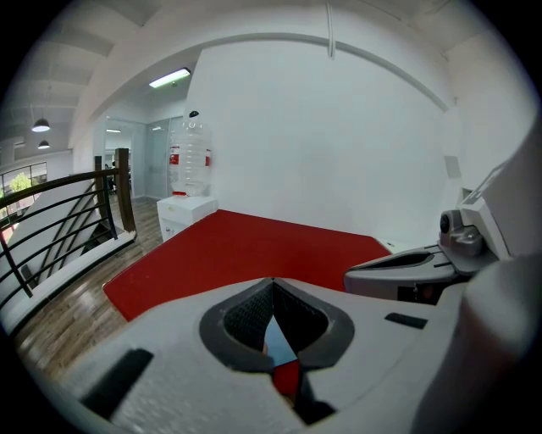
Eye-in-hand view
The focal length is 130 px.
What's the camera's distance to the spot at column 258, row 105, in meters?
0.662 m
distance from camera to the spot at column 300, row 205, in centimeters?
82.4 cm
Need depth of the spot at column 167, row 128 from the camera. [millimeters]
2838 mm
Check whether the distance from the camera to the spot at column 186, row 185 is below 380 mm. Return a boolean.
false
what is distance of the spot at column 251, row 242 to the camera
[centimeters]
57.7 cm
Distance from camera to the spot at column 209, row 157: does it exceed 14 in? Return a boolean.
true
